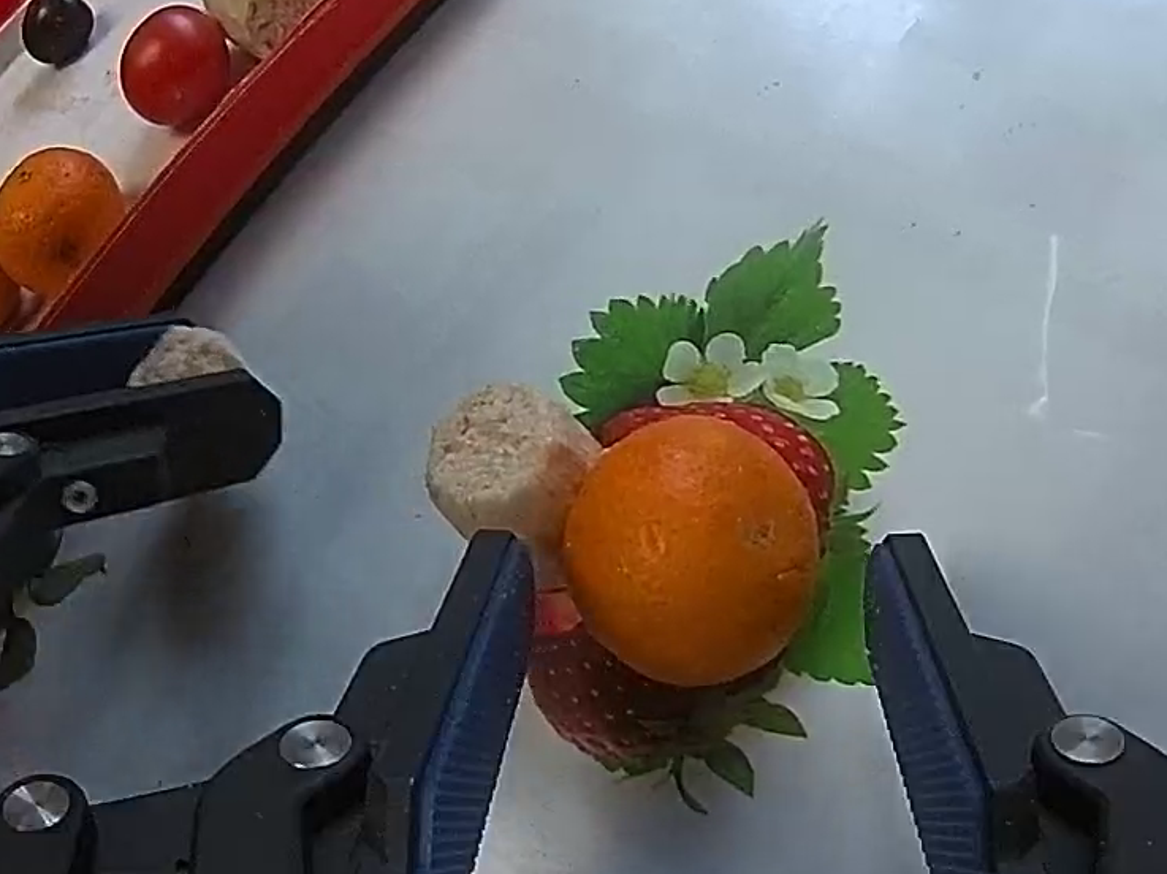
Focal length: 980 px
(1) Let's figure out how wide the orange @ (689, 534) is. Reply in plain English.
Solution: Something like 33 mm.
(2) How far is the beige chunk @ (505, 463) from where the picture was taken? Reply in plain English.
Solution: Approximately 130 mm.
